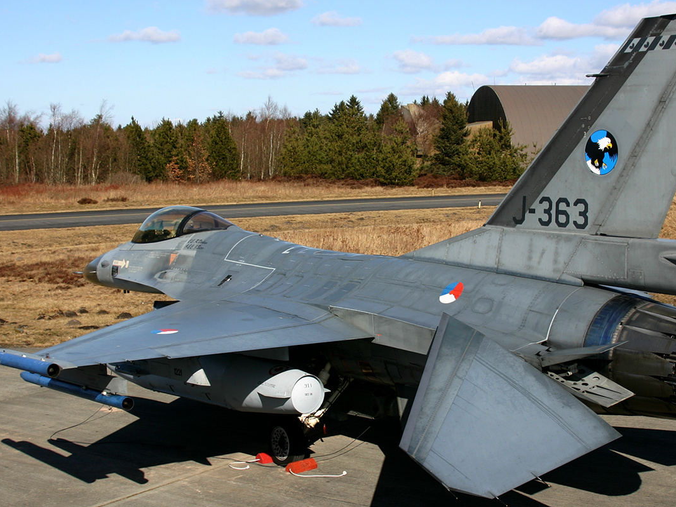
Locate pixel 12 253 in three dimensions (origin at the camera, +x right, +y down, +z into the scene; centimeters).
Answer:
(-1294, 0, 2717)

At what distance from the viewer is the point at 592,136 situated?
8.08 meters

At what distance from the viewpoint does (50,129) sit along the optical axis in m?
67.9

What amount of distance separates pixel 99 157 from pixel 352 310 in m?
64.7

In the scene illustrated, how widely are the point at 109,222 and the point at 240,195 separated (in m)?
17.9

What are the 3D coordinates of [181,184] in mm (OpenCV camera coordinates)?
(-14489, -6390, 62598)

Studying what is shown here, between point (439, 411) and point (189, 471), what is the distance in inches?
166

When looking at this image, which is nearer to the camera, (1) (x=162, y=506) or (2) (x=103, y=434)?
(1) (x=162, y=506)

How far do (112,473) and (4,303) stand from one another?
42.2ft

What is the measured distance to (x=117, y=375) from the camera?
8.48 metres

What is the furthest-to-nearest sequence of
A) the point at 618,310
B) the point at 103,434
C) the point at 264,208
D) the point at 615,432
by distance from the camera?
1. the point at 264,208
2. the point at 103,434
3. the point at 618,310
4. the point at 615,432

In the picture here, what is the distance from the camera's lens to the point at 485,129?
206 feet

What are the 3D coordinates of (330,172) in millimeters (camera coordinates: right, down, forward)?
(-746, -8059, 66337)

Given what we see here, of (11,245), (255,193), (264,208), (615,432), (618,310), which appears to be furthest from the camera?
(255,193)

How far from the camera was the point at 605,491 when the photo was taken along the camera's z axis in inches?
315

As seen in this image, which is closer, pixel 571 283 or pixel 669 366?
pixel 669 366

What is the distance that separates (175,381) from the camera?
30.0 feet

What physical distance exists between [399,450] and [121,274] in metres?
6.70

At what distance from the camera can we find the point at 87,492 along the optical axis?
8.26m

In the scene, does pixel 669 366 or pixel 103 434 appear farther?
pixel 103 434

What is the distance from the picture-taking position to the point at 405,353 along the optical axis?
8539mm

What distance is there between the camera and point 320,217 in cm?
3667

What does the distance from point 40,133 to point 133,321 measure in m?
66.0
